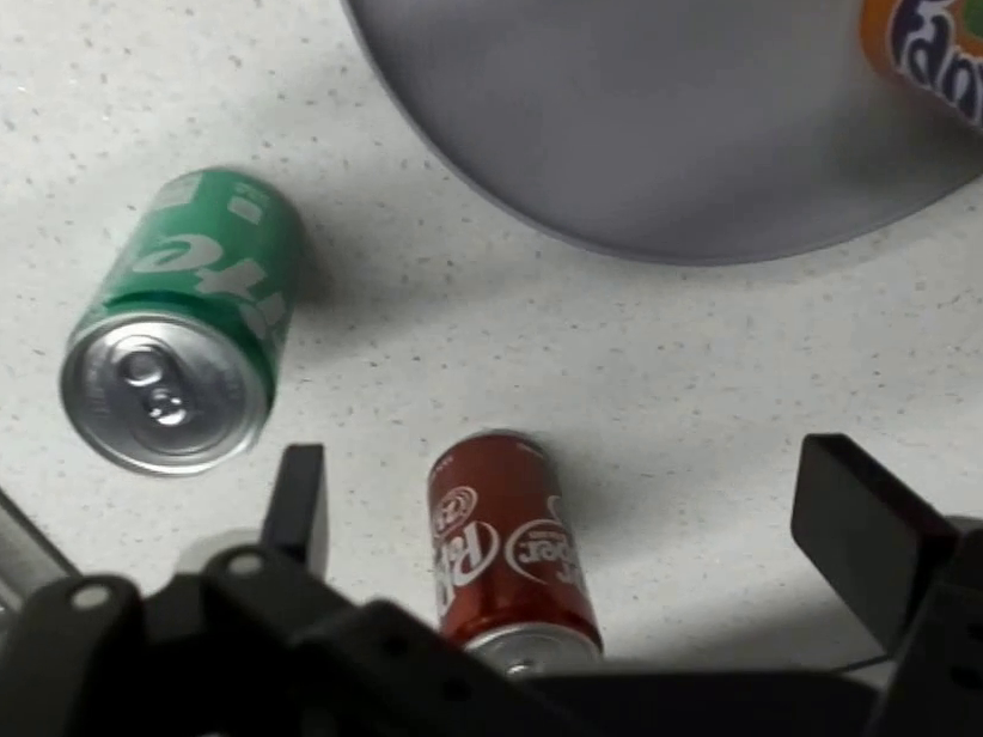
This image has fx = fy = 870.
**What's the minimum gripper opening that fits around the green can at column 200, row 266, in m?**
roughly 0.052 m

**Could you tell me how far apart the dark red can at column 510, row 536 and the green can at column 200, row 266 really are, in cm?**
roughly 15.1 cm

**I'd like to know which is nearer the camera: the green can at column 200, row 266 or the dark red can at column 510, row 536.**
the green can

